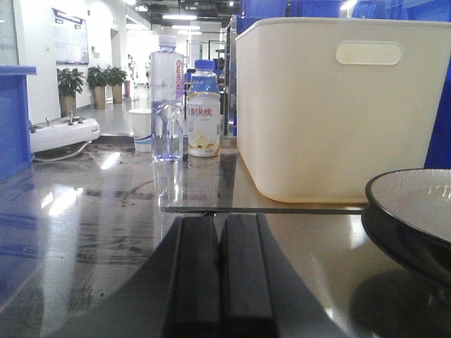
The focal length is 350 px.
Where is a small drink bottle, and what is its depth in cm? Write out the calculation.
Pixel: (203, 113)
Opposite edges: (203, 60), (203, 156)
Apparent span = 156 - 60 = 96 px
Physical span: about 18.4 cm
Depth = focal length * physical span / apparent span = 350 * 18.4 / 96 = 67.1 cm
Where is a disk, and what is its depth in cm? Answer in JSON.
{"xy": [416, 204], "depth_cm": 30.9}
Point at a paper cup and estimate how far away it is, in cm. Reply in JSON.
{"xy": [142, 129], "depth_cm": 68.7}
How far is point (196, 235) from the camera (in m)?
0.096
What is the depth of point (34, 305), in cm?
25.2
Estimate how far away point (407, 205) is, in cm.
30.6
